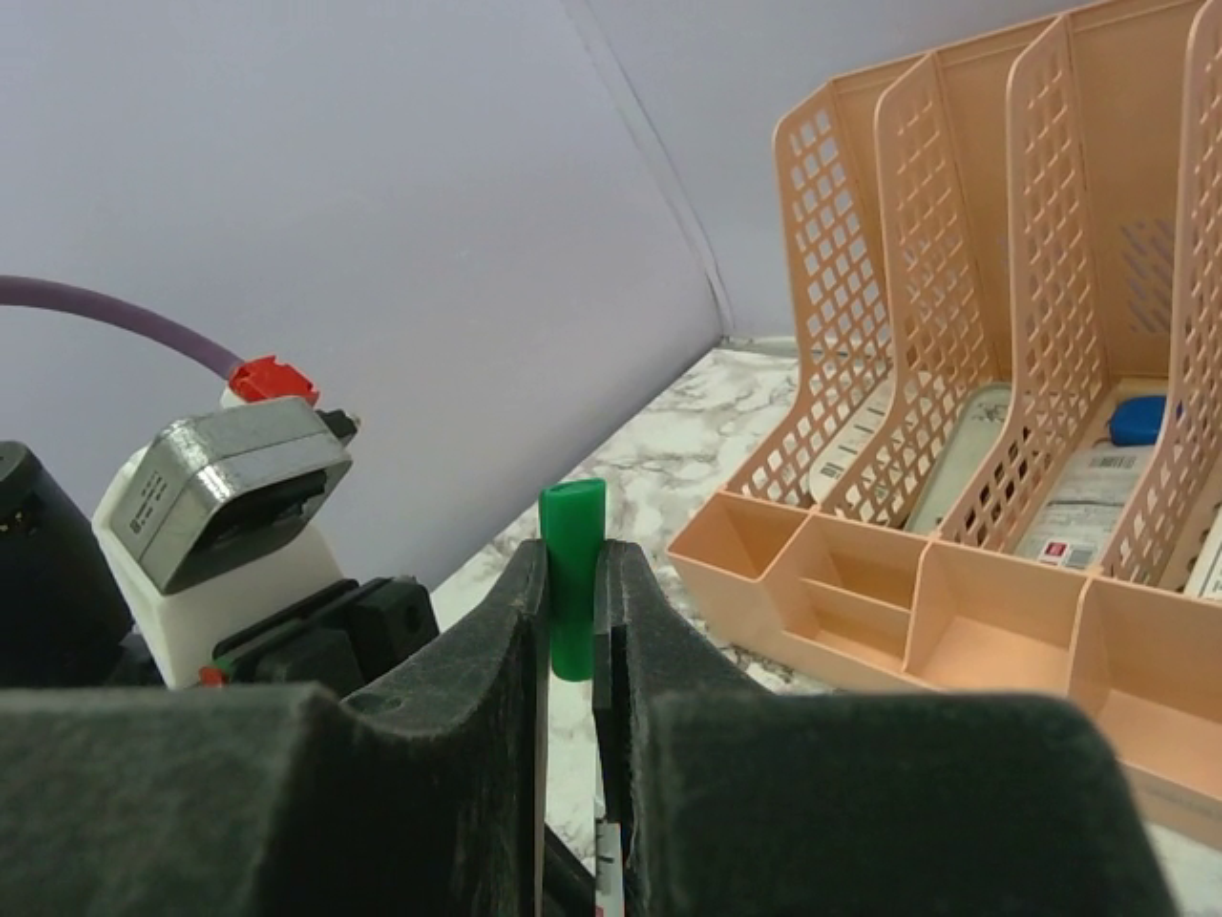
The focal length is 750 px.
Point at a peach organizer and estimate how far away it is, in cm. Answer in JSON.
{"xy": [930, 295], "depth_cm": 53.4}
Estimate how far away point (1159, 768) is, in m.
0.35
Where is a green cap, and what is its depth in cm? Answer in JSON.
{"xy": [569, 507], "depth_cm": 13.8}
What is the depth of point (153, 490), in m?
0.16
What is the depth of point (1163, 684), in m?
0.36
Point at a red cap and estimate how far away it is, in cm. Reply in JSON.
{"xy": [260, 381], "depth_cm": 20.4}
